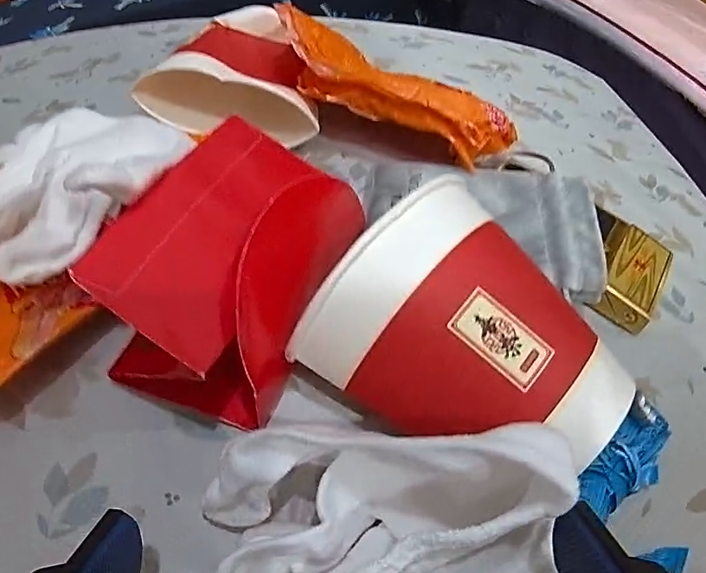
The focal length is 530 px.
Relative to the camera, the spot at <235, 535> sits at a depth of 0.129 m.
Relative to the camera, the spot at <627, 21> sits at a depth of 0.438 m.
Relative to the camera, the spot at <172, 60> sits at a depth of 0.225 m.
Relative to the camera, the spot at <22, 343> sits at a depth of 0.140 m.
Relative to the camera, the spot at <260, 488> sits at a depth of 0.121 m.
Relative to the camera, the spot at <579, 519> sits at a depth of 0.093 m.
